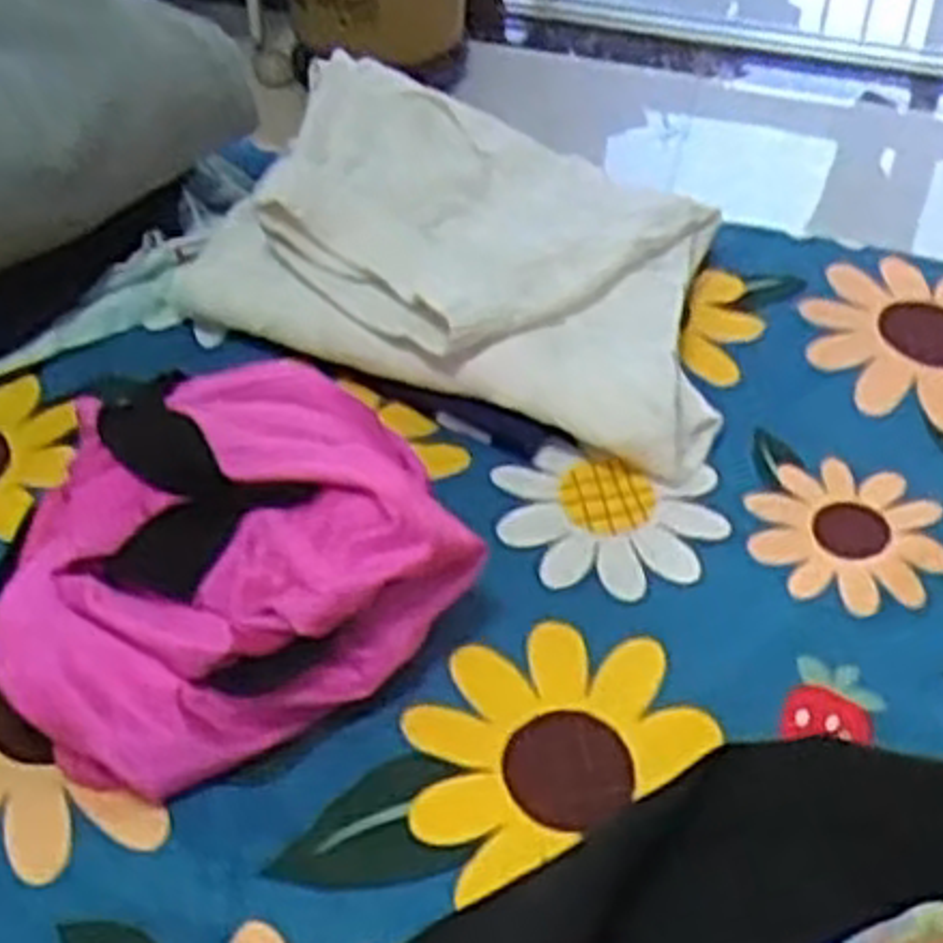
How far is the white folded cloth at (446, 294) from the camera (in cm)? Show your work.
Edge pixels: (197, 248), (720, 427)
Actual span: about 33.0 cm
Span in pixels = sqrt((720 - 197)^2 + (427 - 248)^2) = 553 px
Focal length: about 1380 px
Distance from the camera = focal length * actual span / span in pixels = 1380 * 33.0 / 553 = 82.4 cm
